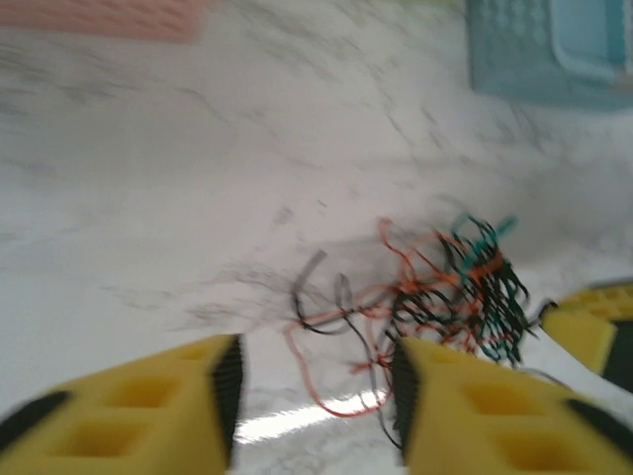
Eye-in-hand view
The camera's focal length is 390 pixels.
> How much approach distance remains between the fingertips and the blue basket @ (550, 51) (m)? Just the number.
0.221
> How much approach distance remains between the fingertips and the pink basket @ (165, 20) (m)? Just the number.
0.172
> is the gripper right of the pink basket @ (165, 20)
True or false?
true
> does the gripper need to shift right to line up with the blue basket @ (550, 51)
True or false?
true
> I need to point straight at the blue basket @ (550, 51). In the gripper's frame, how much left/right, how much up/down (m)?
right by 0.155, then up by 0.056
